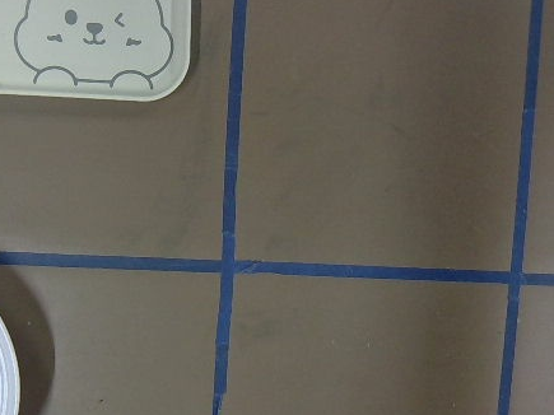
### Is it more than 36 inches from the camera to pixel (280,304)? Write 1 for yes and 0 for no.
0

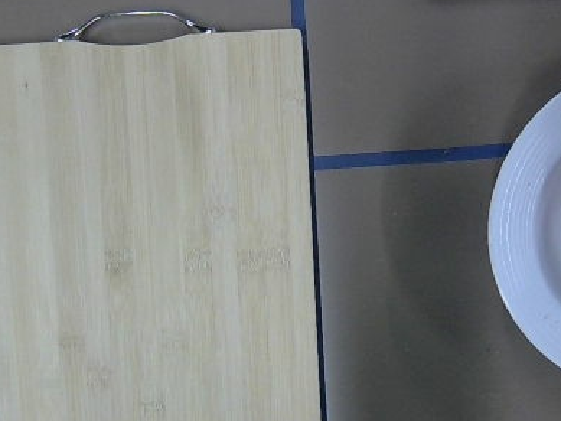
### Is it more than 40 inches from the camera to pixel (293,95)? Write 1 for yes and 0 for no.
0

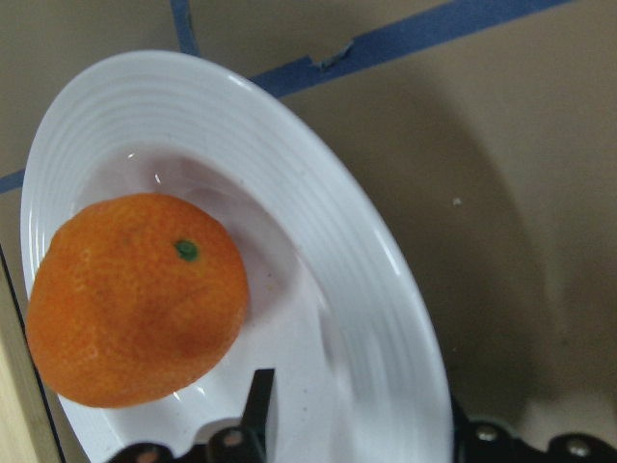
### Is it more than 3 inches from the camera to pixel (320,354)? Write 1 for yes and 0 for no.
1

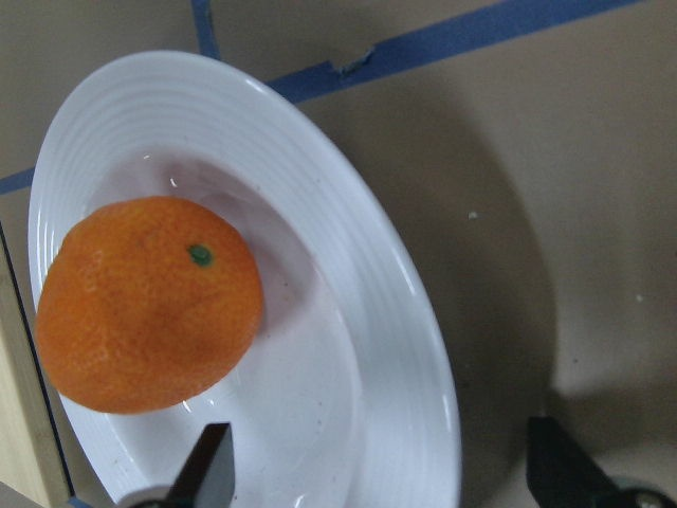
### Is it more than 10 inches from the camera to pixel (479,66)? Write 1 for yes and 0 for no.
0

